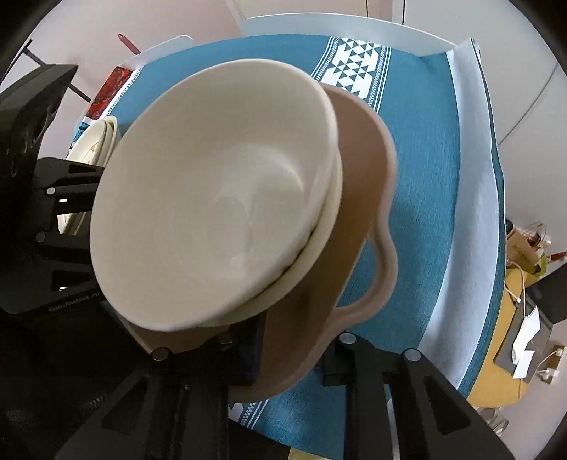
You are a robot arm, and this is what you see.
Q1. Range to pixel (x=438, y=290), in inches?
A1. Approx. 3.6 in.

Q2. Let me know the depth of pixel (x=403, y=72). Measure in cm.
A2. Approx. 12.0 cm.

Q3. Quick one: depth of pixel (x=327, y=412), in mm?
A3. Approx. 89 mm.

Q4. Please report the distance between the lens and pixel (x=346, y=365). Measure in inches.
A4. Approx. 2.6 in.

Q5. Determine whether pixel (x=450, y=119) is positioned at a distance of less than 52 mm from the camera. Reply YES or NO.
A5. NO.

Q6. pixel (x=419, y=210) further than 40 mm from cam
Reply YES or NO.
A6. YES.

